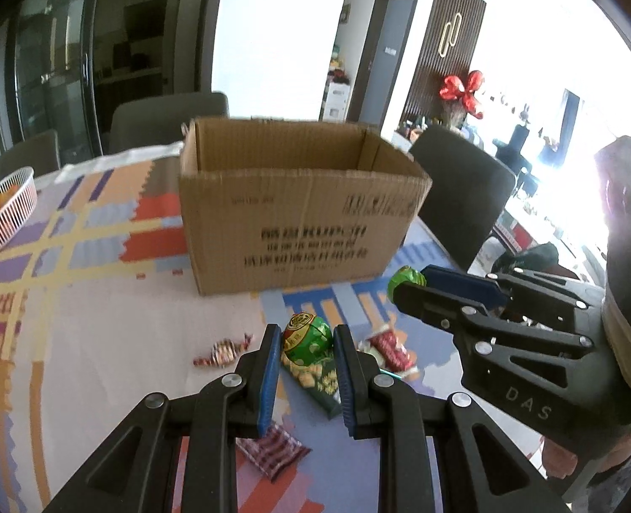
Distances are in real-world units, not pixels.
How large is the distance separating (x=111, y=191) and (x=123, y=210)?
0.091m

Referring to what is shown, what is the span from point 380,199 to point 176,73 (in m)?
1.533

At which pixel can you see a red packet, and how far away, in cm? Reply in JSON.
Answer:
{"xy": [389, 350], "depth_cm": 24.3}

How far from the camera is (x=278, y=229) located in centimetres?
22.2

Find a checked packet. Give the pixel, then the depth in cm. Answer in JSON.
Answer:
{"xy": [271, 445], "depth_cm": 16.9}

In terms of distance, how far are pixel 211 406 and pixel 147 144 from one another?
767 mm

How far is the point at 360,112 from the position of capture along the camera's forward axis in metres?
3.210

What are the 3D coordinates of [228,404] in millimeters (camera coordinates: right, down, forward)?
(-26, 45, 67)

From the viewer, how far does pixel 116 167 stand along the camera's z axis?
436mm

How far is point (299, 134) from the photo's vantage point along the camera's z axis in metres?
0.302

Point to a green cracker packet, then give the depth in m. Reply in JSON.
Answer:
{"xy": [316, 378], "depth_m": 0.210}

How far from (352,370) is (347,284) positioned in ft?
0.767

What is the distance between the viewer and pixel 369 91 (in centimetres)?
296.0

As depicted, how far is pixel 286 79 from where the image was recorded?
1.118 metres

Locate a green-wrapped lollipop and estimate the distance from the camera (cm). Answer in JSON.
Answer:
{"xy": [310, 344], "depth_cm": 11.4}

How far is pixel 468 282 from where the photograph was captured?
13.6 cm

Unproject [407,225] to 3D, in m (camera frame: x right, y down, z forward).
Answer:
(0.100, -0.034, 0.267)

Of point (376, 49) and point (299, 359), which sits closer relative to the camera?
point (299, 359)

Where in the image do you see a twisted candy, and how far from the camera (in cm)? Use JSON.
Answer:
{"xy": [223, 352], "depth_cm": 21.3}

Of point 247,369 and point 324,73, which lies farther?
point 324,73

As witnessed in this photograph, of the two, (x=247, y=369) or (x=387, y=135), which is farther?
(x=387, y=135)

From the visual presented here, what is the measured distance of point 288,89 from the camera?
116.4 centimetres
